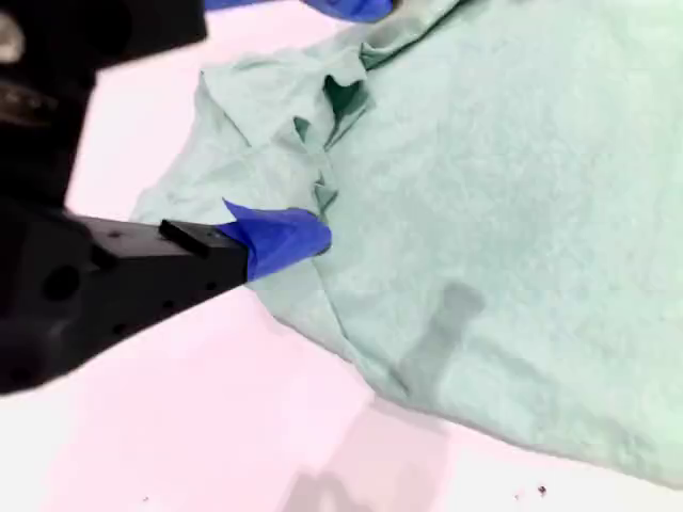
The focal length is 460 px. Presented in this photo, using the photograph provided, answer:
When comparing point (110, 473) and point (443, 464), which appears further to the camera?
point (110, 473)

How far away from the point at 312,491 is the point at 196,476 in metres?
0.052

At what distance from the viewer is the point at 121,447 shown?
0.199 metres

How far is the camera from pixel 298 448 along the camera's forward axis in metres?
0.160

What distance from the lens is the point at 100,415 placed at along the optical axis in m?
0.211

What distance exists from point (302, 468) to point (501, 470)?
66 millimetres

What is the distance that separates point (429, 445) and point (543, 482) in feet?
0.105

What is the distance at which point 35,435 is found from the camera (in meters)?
0.229

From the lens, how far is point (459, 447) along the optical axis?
5.28 inches

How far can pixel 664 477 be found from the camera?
108 mm

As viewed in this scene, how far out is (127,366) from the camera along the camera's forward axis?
21.3 cm

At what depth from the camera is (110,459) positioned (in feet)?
0.655

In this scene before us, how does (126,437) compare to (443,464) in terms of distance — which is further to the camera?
(126,437)

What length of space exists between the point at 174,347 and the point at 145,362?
0.060 feet

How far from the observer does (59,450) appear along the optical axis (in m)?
0.217

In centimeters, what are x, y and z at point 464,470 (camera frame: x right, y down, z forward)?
(2.8, 7.0, 13.2)

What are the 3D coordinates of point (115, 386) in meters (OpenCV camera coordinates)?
(-0.113, 0.070, 0.212)

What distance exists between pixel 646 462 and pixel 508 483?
0.114 feet

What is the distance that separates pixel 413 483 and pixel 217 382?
88 mm

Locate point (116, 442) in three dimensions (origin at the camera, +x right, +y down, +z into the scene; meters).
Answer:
(-0.106, 0.092, 0.201)
